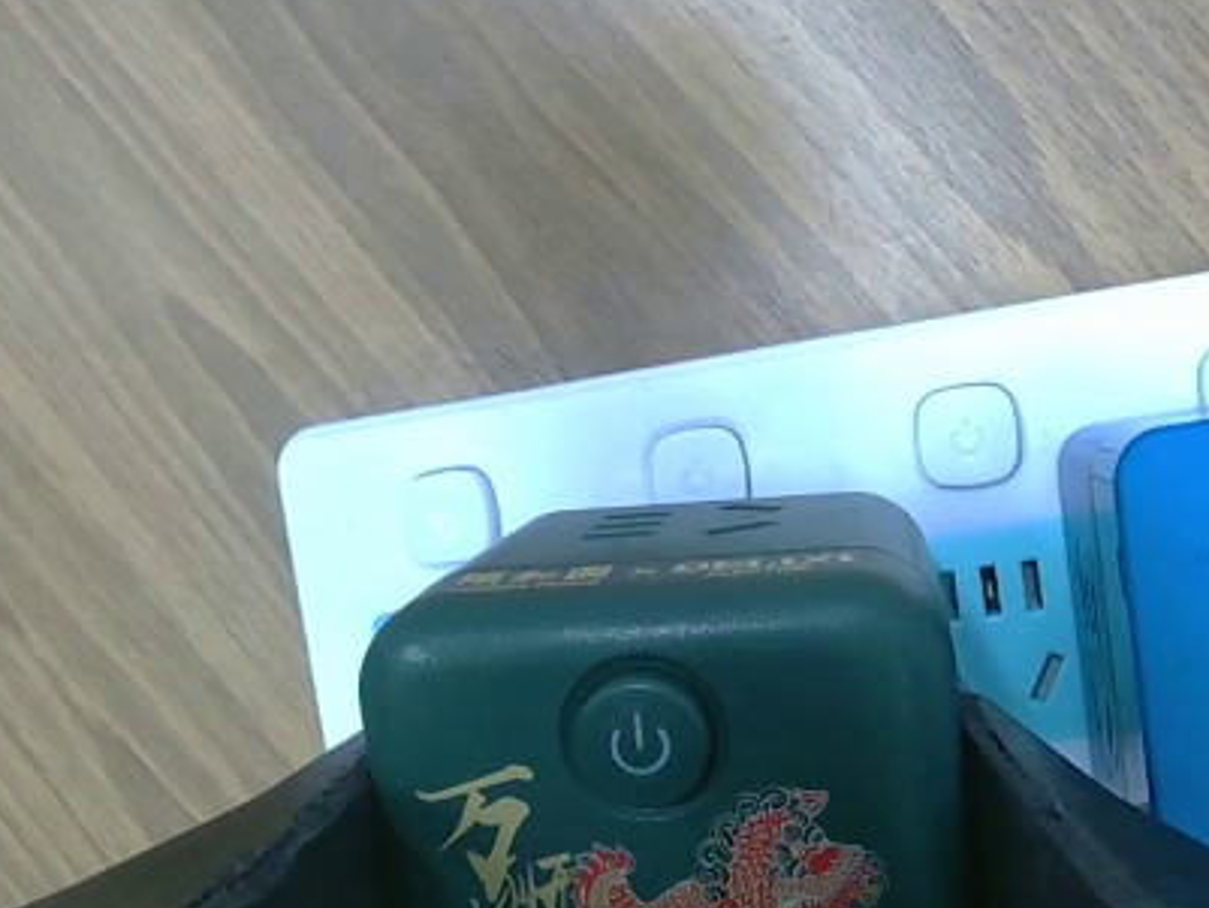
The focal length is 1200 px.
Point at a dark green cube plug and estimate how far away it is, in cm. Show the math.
Position in the image: (661, 734)
Edge pixels: (398, 839), (958, 804)
Size in the image = √((958 - 398)² + (839 - 804)²) = 561 px
Physical size ≈ 5.3 cm
Distance from the camera = focal length × physical size / size in the image = 1200 × 5.3 / 561 = 11.3 cm
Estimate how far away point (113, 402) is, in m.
0.236
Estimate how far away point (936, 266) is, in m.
0.207
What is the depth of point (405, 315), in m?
0.224
